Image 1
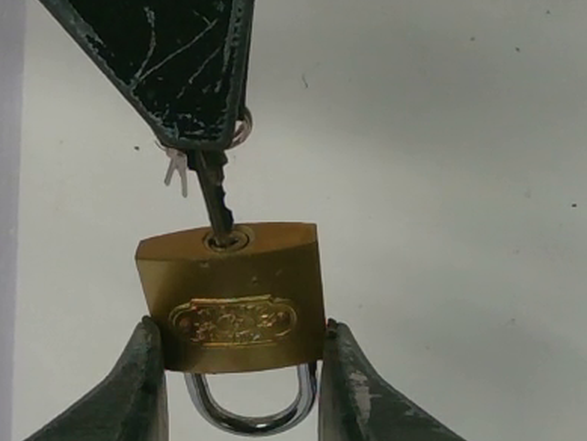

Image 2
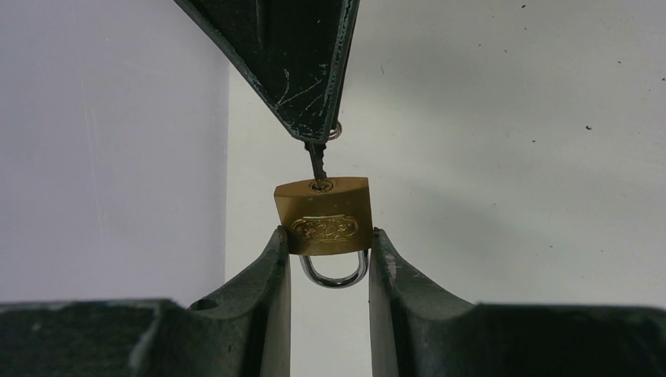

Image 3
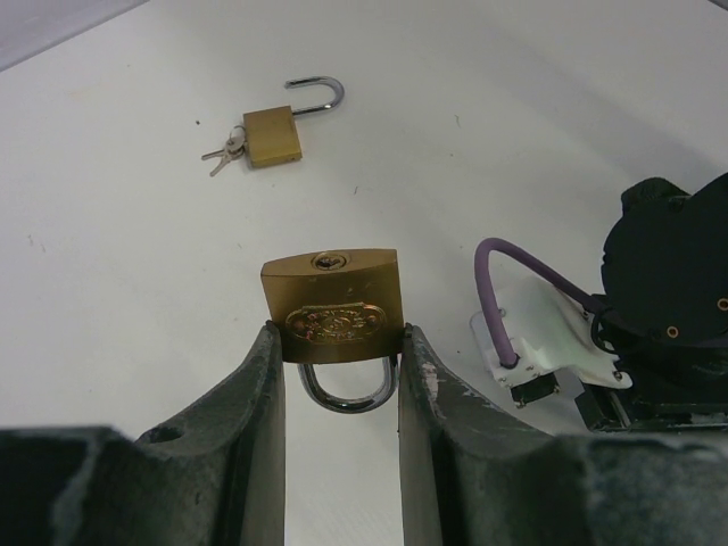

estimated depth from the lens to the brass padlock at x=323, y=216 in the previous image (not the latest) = 5 inches
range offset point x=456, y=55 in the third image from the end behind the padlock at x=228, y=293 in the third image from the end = 9 inches
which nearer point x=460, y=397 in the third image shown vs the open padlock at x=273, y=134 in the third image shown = point x=460, y=397 in the third image shown
